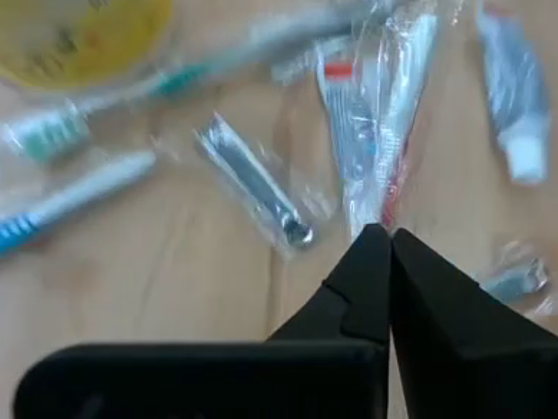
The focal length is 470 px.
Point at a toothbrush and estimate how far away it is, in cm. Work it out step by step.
Location: (50, 132)
Edge pixels: (12, 150), (373, 7)
Size in the image = √((373 − 12)² + (150 − 7)²) = 388 px
Actual size ≈ 20.3 cm
Depth = focal length × actual size ÷ size in the image = 470 × 20.3 ÷ 388 = 24.6 cm
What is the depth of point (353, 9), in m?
0.26
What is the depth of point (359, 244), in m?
0.10
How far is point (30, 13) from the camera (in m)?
0.18
